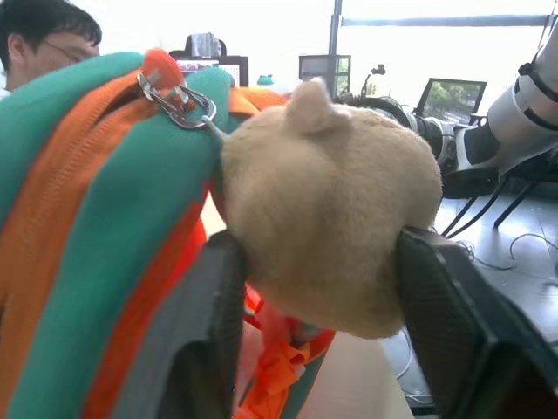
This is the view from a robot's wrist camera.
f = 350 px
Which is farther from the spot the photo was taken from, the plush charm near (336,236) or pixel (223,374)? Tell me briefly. The plush charm near (336,236) is deeper.
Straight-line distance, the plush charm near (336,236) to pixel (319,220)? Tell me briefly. Close to 0.6 centimeters.
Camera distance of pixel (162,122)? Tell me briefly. The depth is 9.3 centimeters.
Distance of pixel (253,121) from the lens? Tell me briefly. It's roughly 10.2 centimeters from the lens.
